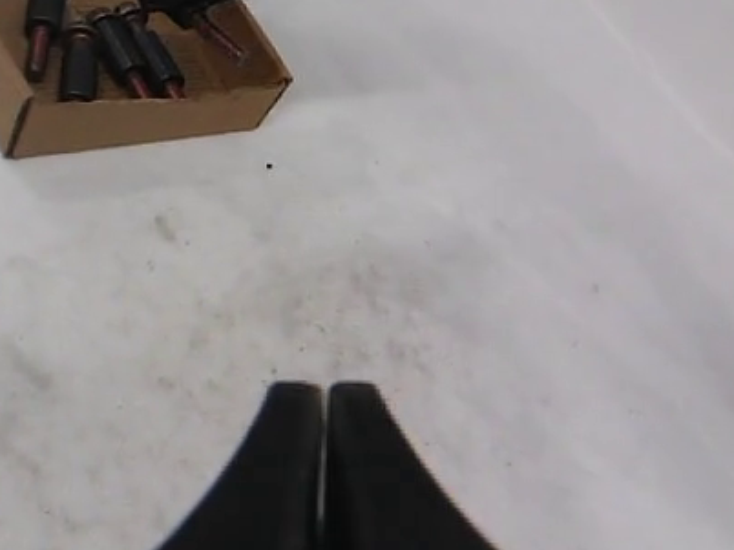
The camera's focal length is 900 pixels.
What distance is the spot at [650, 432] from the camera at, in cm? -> Depth: 51.0 cm.
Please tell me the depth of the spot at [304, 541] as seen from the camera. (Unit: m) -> Close to 0.086 m.
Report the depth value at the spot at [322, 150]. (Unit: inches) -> Maybe 20.2 in.
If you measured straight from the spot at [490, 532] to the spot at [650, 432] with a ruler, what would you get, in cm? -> Estimated: 14.3 cm.
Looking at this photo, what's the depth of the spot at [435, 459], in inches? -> Its depth is about 16.5 in.
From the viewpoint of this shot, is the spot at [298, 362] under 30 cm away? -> no
